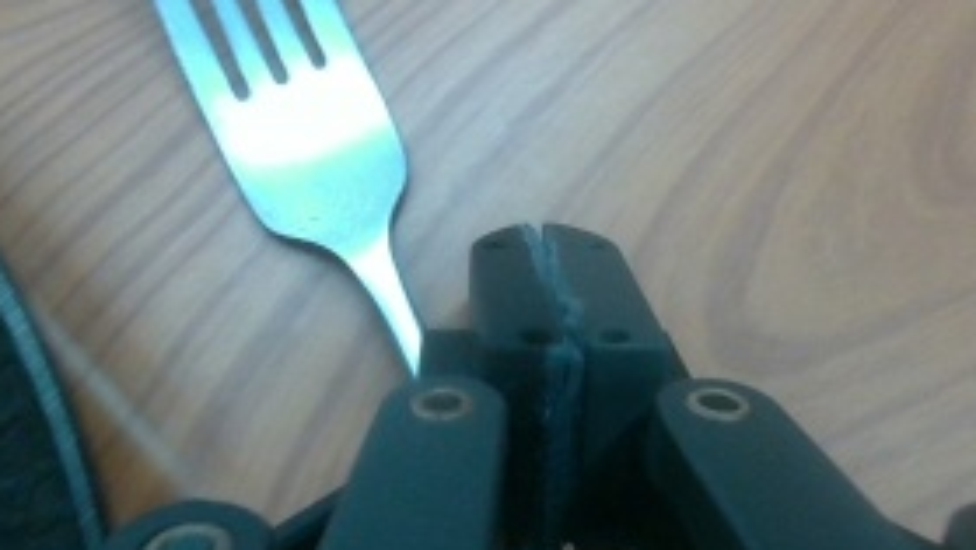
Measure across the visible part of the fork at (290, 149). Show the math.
Physical size ≈ 2.4 cm
Edge pixels: (233, 178), (383, 103)
Size in pixels = √((383 − 233)² + (178 − 103)²) = 168 px
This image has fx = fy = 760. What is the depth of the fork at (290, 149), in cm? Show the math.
Distance = focal length × physical size ÷ size in pixels = 760 × 2.4 ÷ 168 = 10.9 cm
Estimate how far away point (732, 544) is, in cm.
6.3
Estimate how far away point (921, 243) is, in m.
0.120
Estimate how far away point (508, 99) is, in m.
0.113
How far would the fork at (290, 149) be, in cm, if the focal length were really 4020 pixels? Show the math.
Distance = focal length × physical size ÷ size in pixels = 4020 × 2.4 ÷ 168 = 57.4 cm
